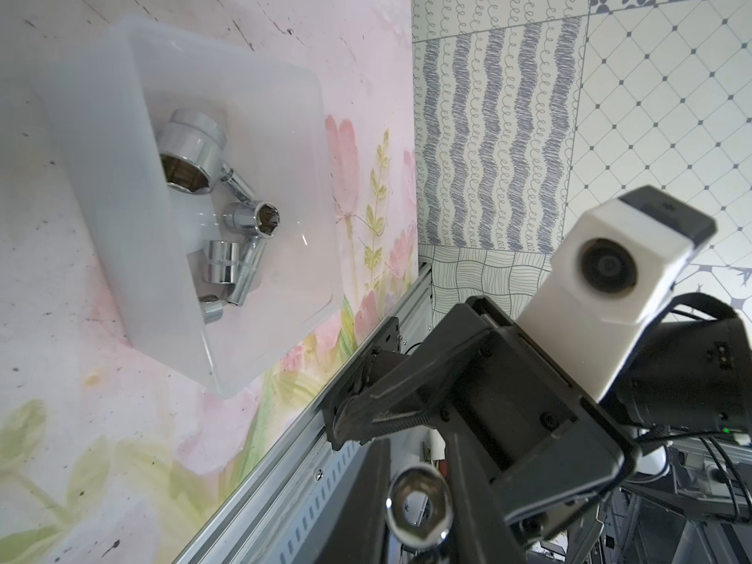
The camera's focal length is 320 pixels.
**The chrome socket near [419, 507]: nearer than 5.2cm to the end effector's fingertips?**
yes

